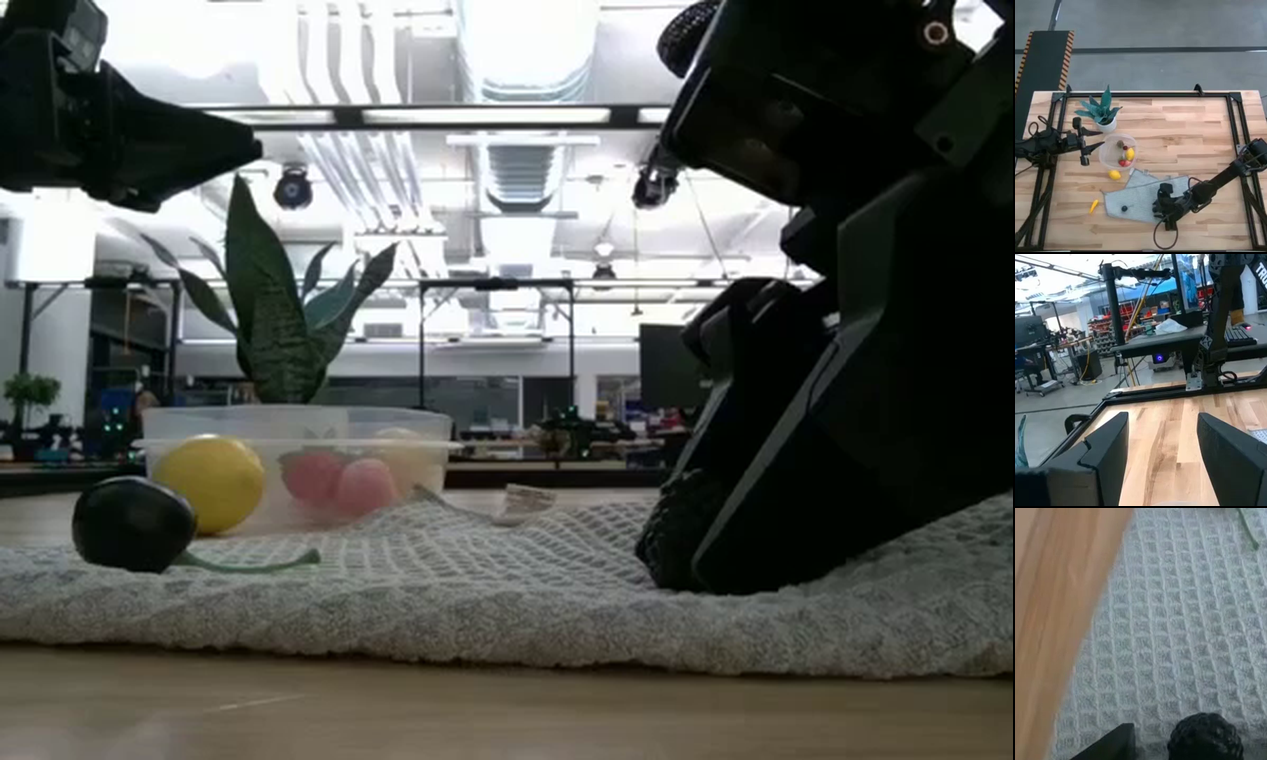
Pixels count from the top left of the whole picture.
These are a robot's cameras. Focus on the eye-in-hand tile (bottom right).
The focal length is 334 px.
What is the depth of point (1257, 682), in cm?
11.4
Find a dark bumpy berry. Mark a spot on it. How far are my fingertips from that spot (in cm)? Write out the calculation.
Where the fingertips would meet: pixel (1212, 738), depth ≈ 10.9 cm
Dark bumpy berry: pixel (1205, 746), depth ≈ 9.2 cm
Forward = object depth - fingertip depth = 9.2 - 10.9 = -1.7 cm
Right of the fingertips ≈ -0.4 cm
Down from the fingertips ≈ 0.0 cm
Distance = √(forward² + right² + down²) = √((-1.7)² + (-0.4)² + 0.0²) = 1.7 cm
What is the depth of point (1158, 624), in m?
0.126
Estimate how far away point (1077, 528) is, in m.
0.163
